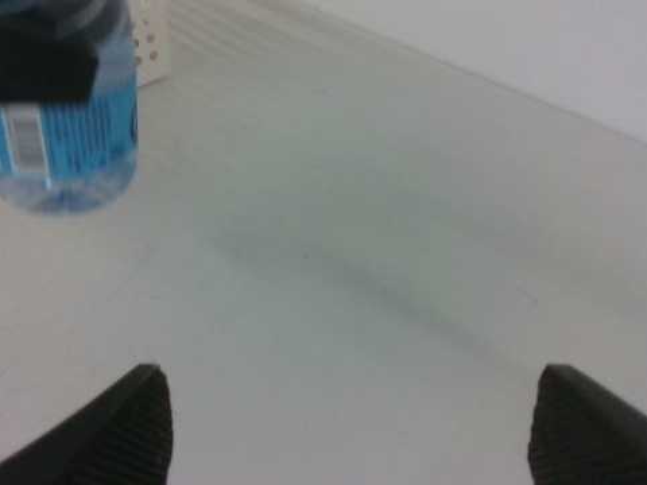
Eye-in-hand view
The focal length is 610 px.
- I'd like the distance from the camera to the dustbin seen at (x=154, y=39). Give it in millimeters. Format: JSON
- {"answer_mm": 542}
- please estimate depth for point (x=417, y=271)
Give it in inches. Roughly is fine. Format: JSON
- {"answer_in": 16}
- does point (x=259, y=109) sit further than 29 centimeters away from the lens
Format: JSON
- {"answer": true}
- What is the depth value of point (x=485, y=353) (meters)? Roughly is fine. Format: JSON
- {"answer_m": 0.35}
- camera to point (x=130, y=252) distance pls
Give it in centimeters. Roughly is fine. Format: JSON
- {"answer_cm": 40}
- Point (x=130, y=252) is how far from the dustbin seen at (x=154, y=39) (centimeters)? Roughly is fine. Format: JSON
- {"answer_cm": 23}
